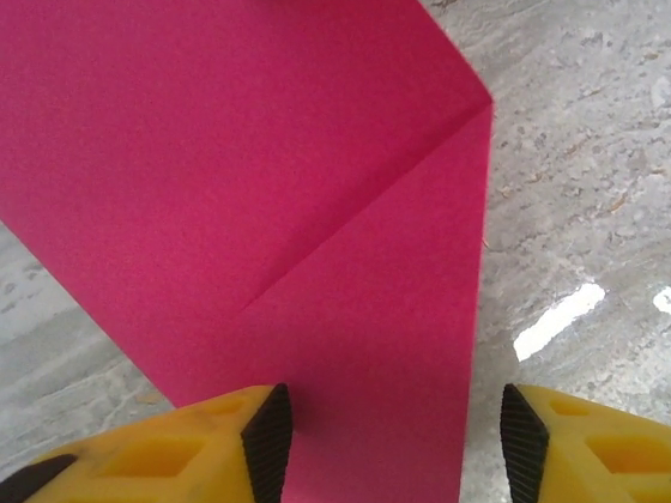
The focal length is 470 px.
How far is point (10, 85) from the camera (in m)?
0.10
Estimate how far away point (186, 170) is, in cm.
9.8
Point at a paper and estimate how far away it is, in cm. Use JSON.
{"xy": [246, 174], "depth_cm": 9.9}
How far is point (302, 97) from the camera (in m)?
0.10
